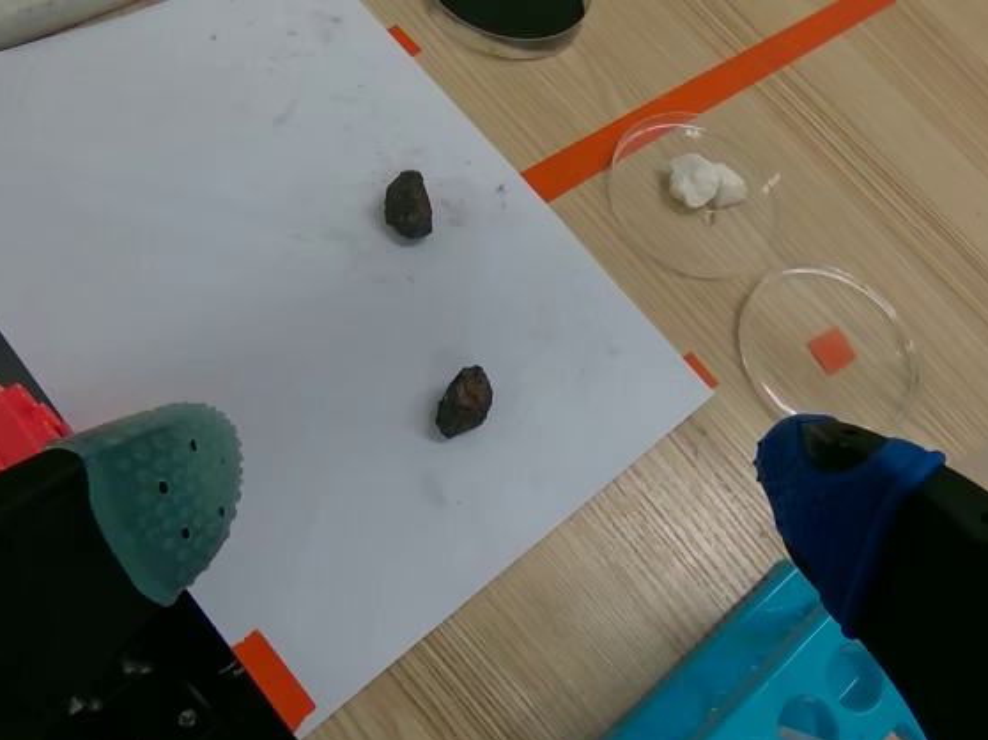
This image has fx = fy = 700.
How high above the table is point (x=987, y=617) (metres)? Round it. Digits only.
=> 0.20
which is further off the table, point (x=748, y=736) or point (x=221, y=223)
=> point (x=748, y=736)
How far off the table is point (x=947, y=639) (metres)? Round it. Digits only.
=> 0.19
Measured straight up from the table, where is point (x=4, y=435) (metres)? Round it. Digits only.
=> 0.03
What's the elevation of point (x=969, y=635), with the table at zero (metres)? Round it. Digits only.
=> 0.20
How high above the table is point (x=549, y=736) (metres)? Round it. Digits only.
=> 0.00
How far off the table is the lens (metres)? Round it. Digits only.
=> 0.26
